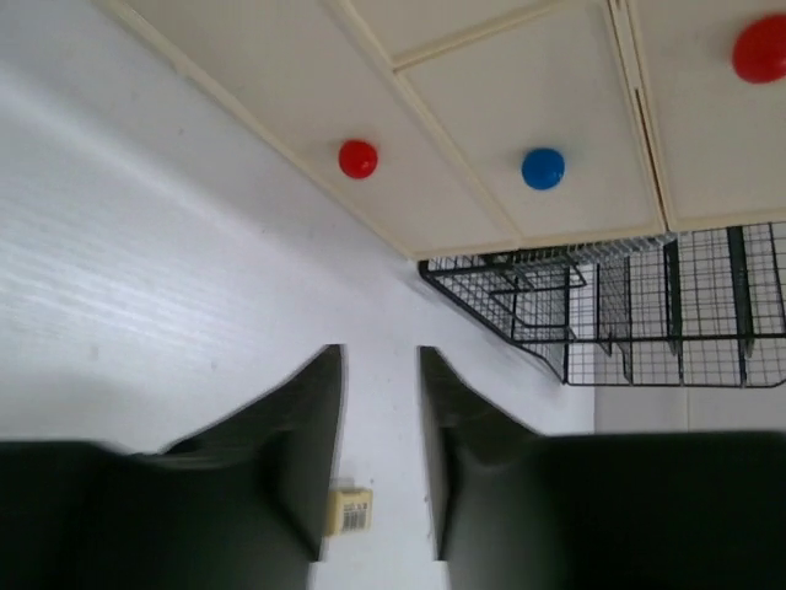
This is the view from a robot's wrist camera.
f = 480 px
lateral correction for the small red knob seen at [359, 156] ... Left.
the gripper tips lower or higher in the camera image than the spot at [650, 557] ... Higher.
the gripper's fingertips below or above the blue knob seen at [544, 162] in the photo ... Below.
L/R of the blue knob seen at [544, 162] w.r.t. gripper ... Right.
